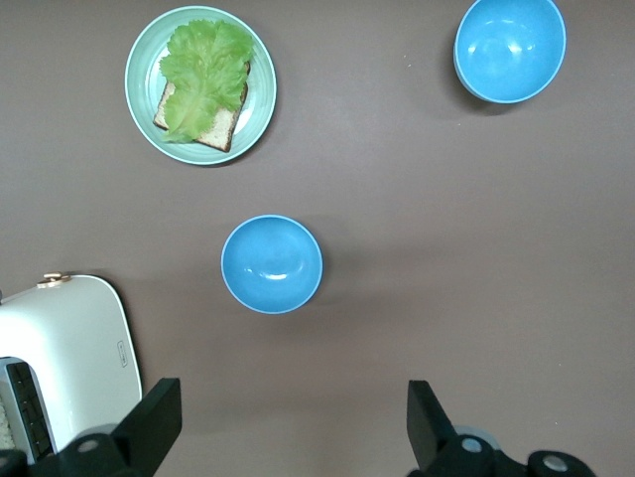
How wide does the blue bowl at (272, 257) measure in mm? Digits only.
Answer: 135
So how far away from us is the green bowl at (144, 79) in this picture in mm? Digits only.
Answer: 511
